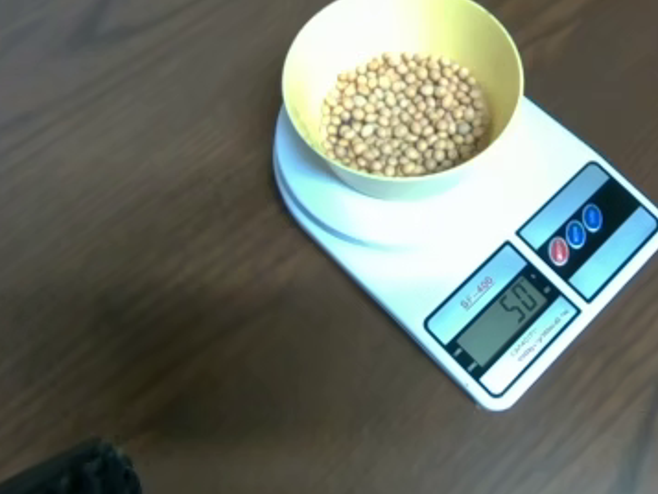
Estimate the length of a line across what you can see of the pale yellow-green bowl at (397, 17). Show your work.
Real span ≈ 11.8 cm
Opposite edges: (282, 91), (522, 91)
Apparent span = 522 − 282 = 240 px
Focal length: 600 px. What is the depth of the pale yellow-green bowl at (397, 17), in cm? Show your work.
Distance from the camera = focal length × real span ÷ apparent span = 600 × 11.8 ÷ 240 = 29.5 cm
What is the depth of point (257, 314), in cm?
33.5
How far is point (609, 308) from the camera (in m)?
0.334
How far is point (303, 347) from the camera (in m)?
0.327
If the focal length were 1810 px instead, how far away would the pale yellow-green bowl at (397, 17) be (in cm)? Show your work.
Distance from the camera = focal length × real span ÷ apparent span = 1810 × 11.8 ÷ 240 = 89.0 cm
